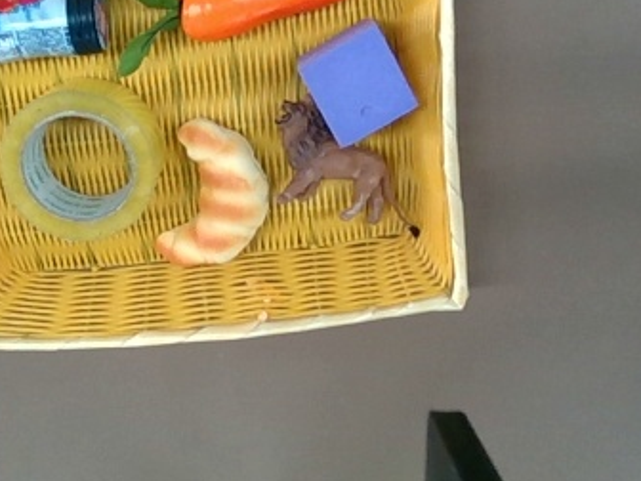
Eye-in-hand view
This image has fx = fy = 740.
**Question:** From where the camera stands, is the spot at (x=56, y=376) or the spot at (x=493, y=478) closer?
(A) the spot at (x=56, y=376)
(B) the spot at (x=493, y=478)
**Answer:** (B)

**Question:** The spot at (x=594, y=449) further away than the spot at (x=163, y=142)?
(A) Yes
(B) No
**Answer:** (A)

**Question:** As seen in the photo, which lies farther from the camera: the spot at (x=65, y=392) or the spot at (x=233, y=178)?
(A) the spot at (x=233, y=178)
(B) the spot at (x=65, y=392)
**Answer:** (B)

**Question:** Straight-line distance, the spot at (x=493, y=478) to the spot at (x=594, y=449)?
(A) 23.6 inches
(B) 11.2 inches
**Answer:** (A)

**Question:** How much distance separates the camera from the spot at (x=556, y=350)?
(A) 13.5 inches
(B) 25.1 inches
**Answer:** (B)

